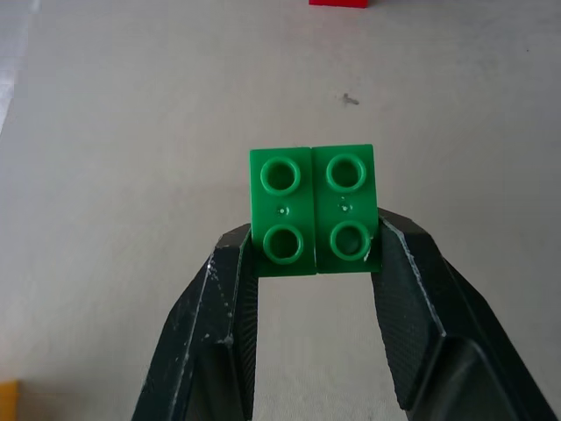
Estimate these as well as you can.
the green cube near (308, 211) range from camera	8.8 centimetres
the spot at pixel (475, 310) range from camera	6.2 centimetres
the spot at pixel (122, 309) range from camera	13.5 centimetres
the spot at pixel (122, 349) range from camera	13.0 centimetres
